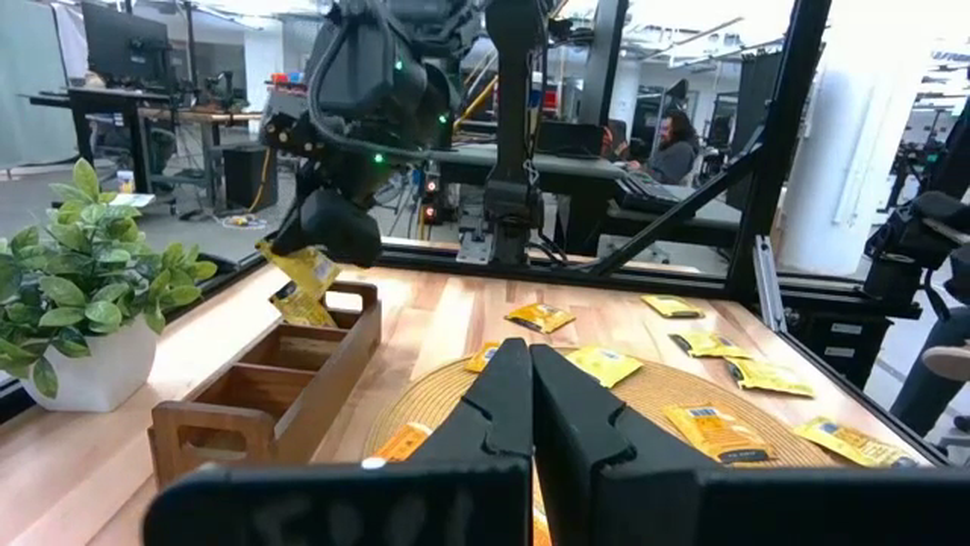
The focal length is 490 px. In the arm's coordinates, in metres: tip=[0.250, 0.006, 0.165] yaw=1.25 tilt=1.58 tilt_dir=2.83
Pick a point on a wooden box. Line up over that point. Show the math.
Wooden box: at (265, 398)
Spot straight below the gripper: below the picture
Offset right in the picture ≈ -0.174 m
Offset up in the picture ≈ 0.236 m
Picture right, in the arm's axes = (cos(yaw), sin(yaw)) = (cos(1.25), sin(1.25)) = (0.315, 0.949)
Picture up, in the arm's axes = (-sin(yaw), cos(yaw)) = (-0.949, 0.315)
Move = offset right * picture right + offset up * picture up = -0.174 * (0.315, 0.949) + 0.236 * (-0.949, 0.315) = (-0.279, -0.091) m
New position = tip + move = (0.250, 0.006) + (-0.279, -0.091) = (-0.029, -0.085) m
Length of the move = sqrt((-0.279)^2 + (-0.091)^2) = 0.293 m
Lined up already (within 0.02 m)? 0.293 >= 0.02, so no
